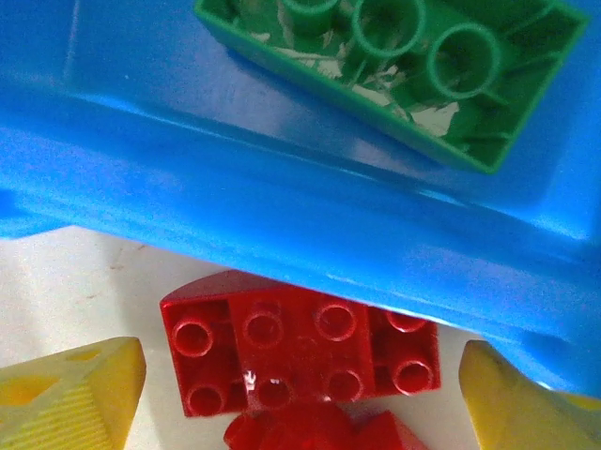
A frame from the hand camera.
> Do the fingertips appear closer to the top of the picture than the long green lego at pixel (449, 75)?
no
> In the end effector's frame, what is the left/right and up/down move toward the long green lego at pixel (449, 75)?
1.2 inches to the right and 2.6 inches up
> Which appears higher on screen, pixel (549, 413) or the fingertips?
the fingertips
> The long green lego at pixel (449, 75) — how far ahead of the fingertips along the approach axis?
0.7 inches
